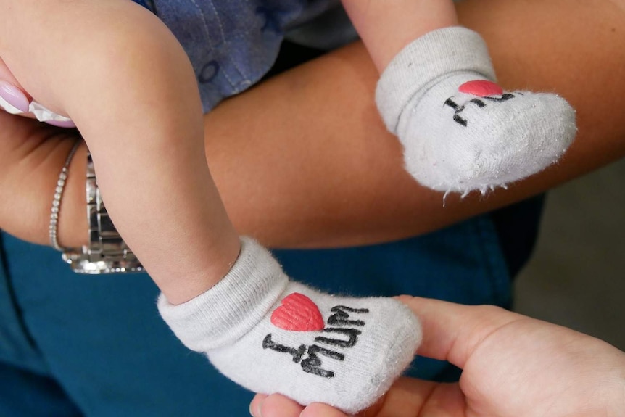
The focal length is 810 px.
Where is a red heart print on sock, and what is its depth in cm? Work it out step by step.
Position in the image: (297, 314)
Endpoints: (273, 310), (323, 318)
Span in pixels = sqrt((323 - 273)^2 + (318 - 310)^2) = 51 px
Real span: about 2.1 cm
Depth = focal length * real span / span in pixels = 810 * 2.1 / 51 = 33.4 cm
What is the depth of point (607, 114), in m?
0.402
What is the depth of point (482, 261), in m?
0.466
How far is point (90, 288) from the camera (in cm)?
45.4
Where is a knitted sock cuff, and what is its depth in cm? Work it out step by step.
Position in the image: (228, 301)
Endpoints: (178, 337), (278, 265)
Span in pixels = sqrt((278 - 178)^2 + (337 - 265)^2) = 123 px
Real span: about 5.2 cm
Depth = focal length * real span / span in pixels = 810 * 5.2 / 123 = 34.2 cm
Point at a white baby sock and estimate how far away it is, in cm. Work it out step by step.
Position in the image: (467, 115)
Endpoints: (383, 73), (555, 160)
Span in pixels = sqrt((555 - 383)^2 + (160 - 73)^2) = 193 px
Real span: about 8.4 cm
Depth = focal length * real span / span in pixels = 810 * 8.4 / 193 = 35.3 cm
